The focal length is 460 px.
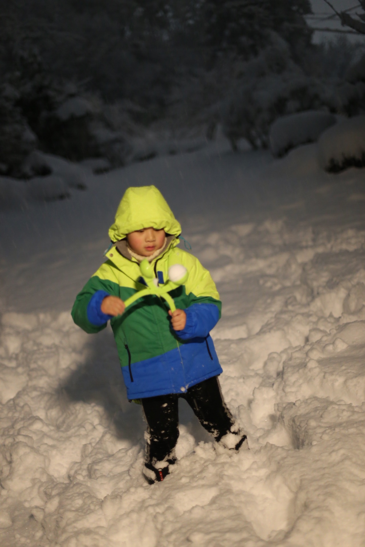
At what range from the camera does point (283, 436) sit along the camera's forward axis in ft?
7.27

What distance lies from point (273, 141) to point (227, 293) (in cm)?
729

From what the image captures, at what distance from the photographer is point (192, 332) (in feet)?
5.82

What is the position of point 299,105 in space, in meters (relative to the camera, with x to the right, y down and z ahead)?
(3.18, -4.59, 12.60)

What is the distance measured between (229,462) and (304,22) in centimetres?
2199

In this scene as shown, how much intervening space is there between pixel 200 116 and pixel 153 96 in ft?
8.99

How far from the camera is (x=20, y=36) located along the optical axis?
18.8 m

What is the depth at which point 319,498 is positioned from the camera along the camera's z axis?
5.39 ft

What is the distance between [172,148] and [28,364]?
56.7 ft

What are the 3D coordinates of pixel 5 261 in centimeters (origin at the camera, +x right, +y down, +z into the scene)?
(-239, -16, 623)

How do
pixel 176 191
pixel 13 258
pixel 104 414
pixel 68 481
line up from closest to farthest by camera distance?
pixel 68 481, pixel 104 414, pixel 13 258, pixel 176 191

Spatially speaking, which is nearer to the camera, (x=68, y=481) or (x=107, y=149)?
(x=68, y=481)

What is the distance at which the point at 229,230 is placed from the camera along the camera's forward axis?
5.53 meters

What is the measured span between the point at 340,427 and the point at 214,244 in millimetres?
3251

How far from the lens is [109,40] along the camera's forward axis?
76.8ft

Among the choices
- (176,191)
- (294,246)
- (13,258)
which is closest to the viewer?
(294,246)

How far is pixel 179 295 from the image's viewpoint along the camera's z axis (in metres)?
1.94

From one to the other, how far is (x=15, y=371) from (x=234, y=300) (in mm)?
1749

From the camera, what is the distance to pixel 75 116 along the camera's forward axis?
53.1 feet

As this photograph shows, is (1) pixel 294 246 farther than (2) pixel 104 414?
Yes

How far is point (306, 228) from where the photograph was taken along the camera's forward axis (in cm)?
504

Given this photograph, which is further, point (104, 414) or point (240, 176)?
point (240, 176)

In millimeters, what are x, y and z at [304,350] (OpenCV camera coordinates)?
(727, 458, 2756)
